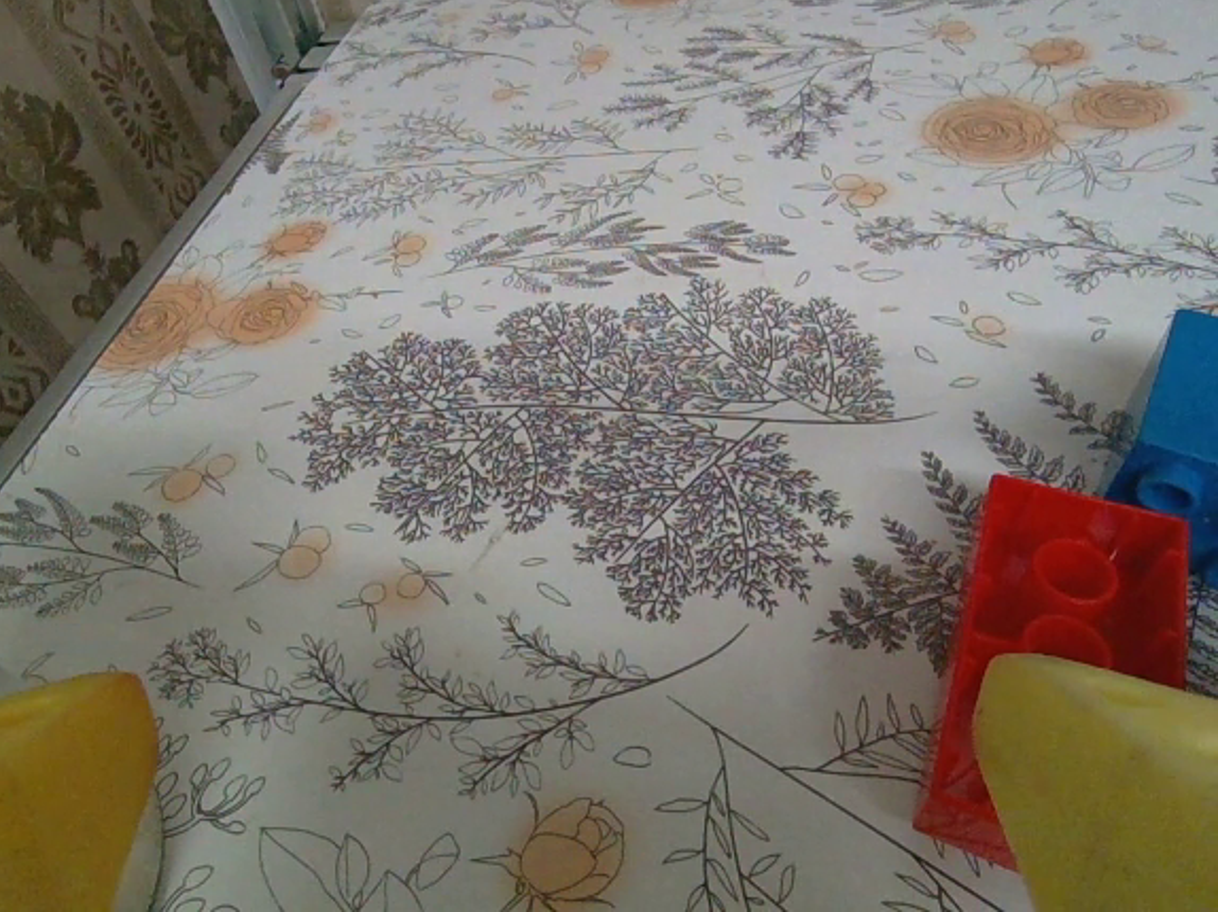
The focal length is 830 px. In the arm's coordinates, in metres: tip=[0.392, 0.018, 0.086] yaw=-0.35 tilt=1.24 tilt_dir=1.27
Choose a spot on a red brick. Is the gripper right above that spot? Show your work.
Red brick: pixel (1045, 637)
Where the gripper would land: (622, 882)
Error right in the image ≈ 0.076 m
Error up in the image ≈ 0.028 m
Image right, in the arm's axes = (cos(yaw), sin(yaw)) = (cos(-0.35), sin(-0.35)) = (0.939, -0.343)
Image up, in the arm's axes = (-sin(yaw), cos(yaw)) = (0.343, 0.939)
Move = error right × image right + error up × image up = 0.076 × (0.939, -0.343) + 0.028 × (0.343, 0.939) = (0.081, 0.000) m
New position = tip + move = (0.392, 0.018) + (0.081, 0.000) = (0.473, 0.018) m
Length of the move = √(0.081² + 0.000²) = 0.081 m
Lined up (within 0.02 m)? 0.081 ≥ 0.02, so no
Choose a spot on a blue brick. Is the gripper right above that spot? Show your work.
Blue brick: pixel (1178, 435)
Where the gripper would land: (622, 882)
Error right in the image ≈ 0.108 m
Error up in the image ≈ 0.057 m
Image right, in the arm's axes = (cos(yaw), sin(yaw)) = (cos(-0.35), sin(-0.35)) = (0.939, -0.343)
Image up, in the arm's axes = (-sin(yaw), cos(yaw)) = (0.343, 0.939)
Move = error right × image right + error up × image up = 0.108 × (0.939, -0.343) + 0.057 × (0.343, 0.939) = (0.121, 0.016) m
New position = tip + move = (0.392, 0.018) + (0.121, 0.016) = (0.513, 0.034) m
Length of the move = √(0.121² + 0.016²) = 0.122 m
Lined up (within 0.02 m)? 0.122 ≥ 0.02, so no
